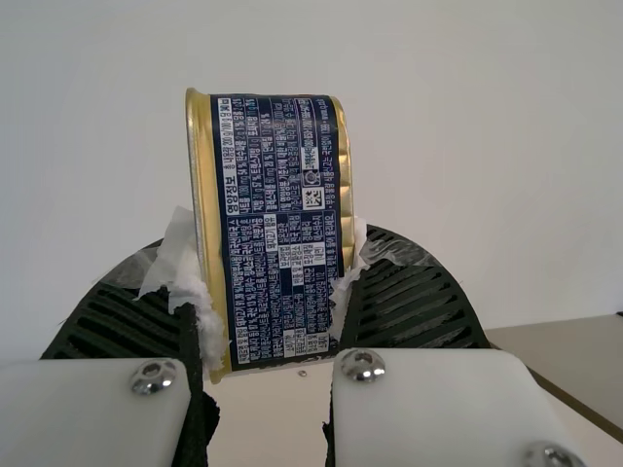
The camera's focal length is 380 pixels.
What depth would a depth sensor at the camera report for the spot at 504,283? 86.4 cm.
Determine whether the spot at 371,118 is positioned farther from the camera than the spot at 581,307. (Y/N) N
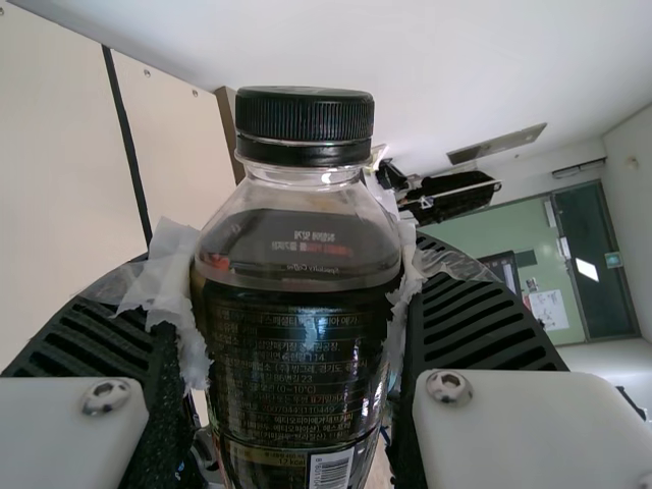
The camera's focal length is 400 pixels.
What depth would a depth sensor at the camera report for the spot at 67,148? 57.4 cm.
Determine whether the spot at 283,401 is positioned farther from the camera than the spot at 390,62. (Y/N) N
